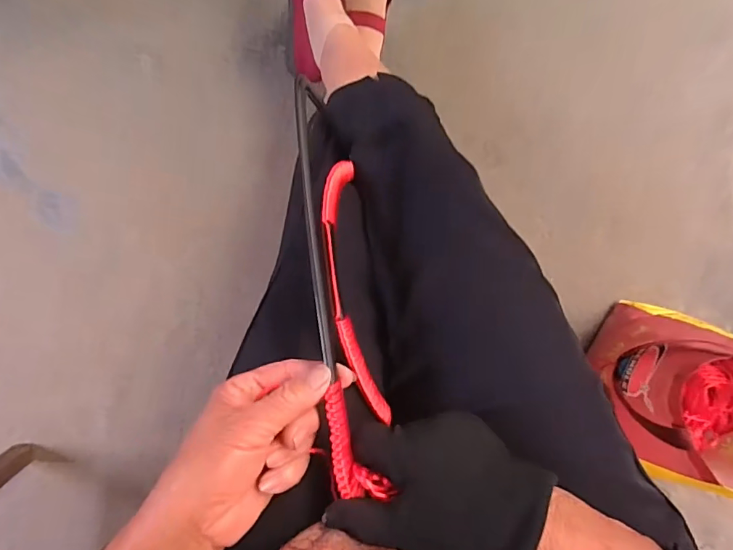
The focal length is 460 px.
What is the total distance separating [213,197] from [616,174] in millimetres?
735

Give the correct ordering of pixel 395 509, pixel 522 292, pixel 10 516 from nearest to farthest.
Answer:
pixel 395 509, pixel 522 292, pixel 10 516

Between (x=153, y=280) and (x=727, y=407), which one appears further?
(x=153, y=280)

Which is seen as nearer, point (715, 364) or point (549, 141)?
point (715, 364)

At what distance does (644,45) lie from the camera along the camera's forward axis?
799 mm

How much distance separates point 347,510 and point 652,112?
89.2 cm

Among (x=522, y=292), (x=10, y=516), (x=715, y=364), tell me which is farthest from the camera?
(x=10, y=516)

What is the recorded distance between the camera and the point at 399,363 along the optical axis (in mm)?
385

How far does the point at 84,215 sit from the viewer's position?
812 millimetres

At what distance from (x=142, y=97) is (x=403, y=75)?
18.33 inches

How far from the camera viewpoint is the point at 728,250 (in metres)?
0.835

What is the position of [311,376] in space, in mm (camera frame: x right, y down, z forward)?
(-35, 65, 289)

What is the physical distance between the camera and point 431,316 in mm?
378

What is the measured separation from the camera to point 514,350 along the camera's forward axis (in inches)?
14.67

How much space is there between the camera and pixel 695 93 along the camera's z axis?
32.96 inches

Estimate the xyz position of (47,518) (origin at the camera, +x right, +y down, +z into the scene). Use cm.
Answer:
(-53.3, 40.7, 76.3)

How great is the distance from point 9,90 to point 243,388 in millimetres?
832

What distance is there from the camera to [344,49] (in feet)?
2.004

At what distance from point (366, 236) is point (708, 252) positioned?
75.0 centimetres

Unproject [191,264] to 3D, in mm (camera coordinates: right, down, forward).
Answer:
(-307, -18, 801)

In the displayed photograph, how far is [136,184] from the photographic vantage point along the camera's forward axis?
0.806 meters

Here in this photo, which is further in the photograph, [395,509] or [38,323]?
[38,323]

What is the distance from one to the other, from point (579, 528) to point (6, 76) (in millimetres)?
1038
